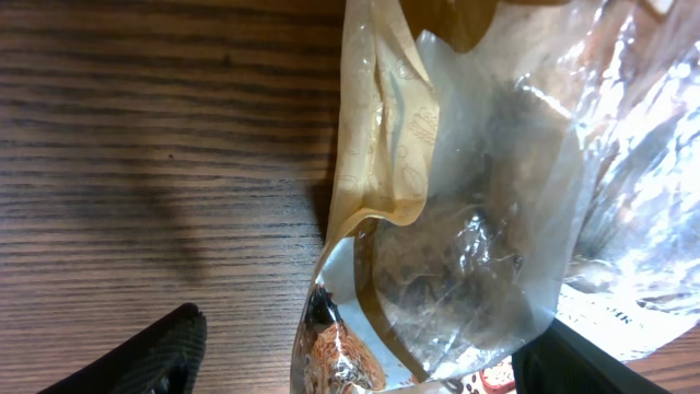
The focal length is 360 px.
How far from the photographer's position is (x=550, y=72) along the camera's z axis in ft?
0.251

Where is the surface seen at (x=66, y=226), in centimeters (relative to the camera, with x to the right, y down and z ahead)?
(-7.2, 0.7, 8.9)

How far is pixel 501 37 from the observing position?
0.074m

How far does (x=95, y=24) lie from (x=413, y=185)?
0.235ft

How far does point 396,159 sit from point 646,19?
59 mm

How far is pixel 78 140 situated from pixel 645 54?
0.127 m

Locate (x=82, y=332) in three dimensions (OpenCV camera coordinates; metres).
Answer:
(-0.084, 0.042, 0.111)

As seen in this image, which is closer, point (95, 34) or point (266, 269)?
point (95, 34)

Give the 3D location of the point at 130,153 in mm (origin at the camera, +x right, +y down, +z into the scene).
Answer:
(-50, -10, 80)

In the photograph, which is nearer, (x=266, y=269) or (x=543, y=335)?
(x=543, y=335)

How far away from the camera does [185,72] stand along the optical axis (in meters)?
0.072

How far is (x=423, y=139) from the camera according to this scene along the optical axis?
0.080 metres

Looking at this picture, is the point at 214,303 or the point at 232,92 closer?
the point at 232,92

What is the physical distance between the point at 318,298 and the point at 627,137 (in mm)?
81

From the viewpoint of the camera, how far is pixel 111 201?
8.7 centimetres

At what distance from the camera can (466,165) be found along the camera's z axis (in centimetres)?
8.3

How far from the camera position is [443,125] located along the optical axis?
8.0 cm

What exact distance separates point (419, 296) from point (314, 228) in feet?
0.108

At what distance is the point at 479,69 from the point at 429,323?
0.189ft

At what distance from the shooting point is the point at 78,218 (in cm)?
8.8

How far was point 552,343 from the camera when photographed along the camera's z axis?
2.87 inches
